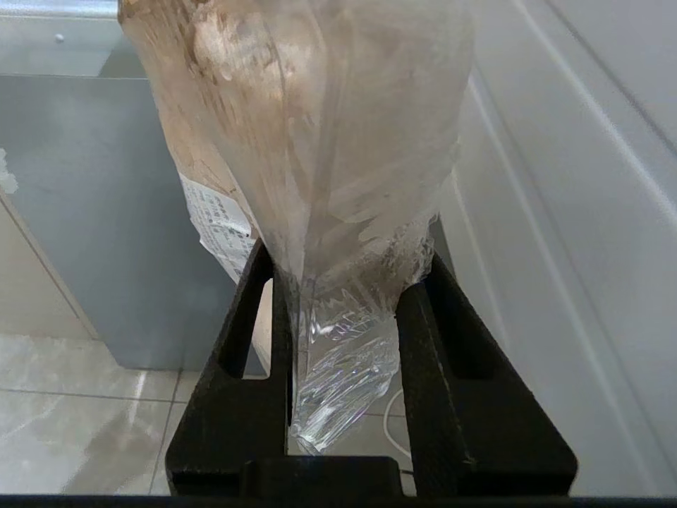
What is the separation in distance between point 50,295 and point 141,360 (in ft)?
0.804

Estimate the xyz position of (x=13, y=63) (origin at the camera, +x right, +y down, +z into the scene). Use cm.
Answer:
(-38.7, -22.8, 51.7)

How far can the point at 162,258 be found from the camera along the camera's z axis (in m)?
0.742

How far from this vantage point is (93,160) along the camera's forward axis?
586 mm

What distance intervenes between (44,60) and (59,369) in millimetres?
800

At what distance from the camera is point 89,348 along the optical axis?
1.093 meters

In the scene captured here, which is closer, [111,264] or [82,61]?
[82,61]

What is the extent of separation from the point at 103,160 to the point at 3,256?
47.4cm

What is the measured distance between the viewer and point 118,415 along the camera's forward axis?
3.262 feet

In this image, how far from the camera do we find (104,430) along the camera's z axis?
3.189 ft

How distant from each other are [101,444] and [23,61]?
30.92 inches

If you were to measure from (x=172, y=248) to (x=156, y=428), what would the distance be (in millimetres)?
489

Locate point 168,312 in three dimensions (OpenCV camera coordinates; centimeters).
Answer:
(-33.0, 11.3, 87.0)

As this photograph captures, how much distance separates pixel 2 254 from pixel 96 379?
1.179ft

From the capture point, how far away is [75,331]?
3.555ft

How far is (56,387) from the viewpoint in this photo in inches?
40.24

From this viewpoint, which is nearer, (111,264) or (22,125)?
(22,125)

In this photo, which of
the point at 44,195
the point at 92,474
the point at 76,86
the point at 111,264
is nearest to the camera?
the point at 76,86

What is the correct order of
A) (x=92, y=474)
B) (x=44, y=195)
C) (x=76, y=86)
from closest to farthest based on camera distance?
1. (x=76, y=86)
2. (x=44, y=195)
3. (x=92, y=474)

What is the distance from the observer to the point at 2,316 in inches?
40.58

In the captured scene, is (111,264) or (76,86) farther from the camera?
(111,264)

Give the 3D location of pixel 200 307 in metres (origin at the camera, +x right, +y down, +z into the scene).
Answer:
(-0.262, 0.101, 0.855)

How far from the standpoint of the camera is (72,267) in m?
0.761
